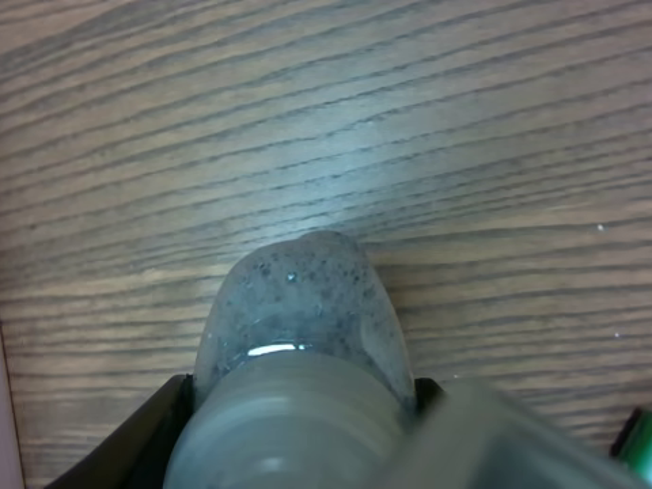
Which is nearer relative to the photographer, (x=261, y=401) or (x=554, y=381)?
(x=261, y=401)

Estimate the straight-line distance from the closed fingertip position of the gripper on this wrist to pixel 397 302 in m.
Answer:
0.10

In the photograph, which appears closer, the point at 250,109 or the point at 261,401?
the point at 261,401

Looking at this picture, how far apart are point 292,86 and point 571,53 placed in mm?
112

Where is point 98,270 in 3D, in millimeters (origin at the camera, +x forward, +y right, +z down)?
(195, -104, 12)

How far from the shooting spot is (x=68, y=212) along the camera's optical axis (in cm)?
19.5

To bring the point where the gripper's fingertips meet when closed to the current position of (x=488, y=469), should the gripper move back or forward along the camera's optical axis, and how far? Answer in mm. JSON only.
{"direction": "back", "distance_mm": 35}

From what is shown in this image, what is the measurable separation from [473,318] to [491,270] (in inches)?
0.82

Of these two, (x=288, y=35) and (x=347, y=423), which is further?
(x=288, y=35)

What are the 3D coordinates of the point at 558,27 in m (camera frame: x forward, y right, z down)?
(0.179, 0.092, -0.086)

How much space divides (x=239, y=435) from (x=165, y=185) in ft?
0.47

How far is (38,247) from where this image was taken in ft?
0.64

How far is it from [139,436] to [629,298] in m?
0.19

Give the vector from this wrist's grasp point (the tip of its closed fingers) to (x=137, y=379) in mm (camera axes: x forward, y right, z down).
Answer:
(101, -80, 27)

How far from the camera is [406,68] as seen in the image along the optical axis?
0.18 metres

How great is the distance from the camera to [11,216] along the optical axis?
196mm

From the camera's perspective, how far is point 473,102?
18.2 cm

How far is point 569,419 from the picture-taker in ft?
0.60

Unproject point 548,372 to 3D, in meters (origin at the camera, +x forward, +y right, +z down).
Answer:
(0.184, 0.090, 0.052)

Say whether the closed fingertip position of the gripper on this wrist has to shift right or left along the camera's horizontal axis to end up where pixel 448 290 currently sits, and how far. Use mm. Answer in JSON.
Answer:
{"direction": "right", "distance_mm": 56}

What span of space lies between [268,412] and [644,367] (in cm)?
17.5

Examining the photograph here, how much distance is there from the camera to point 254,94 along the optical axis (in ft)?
0.61

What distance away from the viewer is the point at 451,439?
0.07m

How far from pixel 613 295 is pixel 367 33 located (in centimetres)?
14.6

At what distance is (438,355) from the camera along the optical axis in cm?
18.7
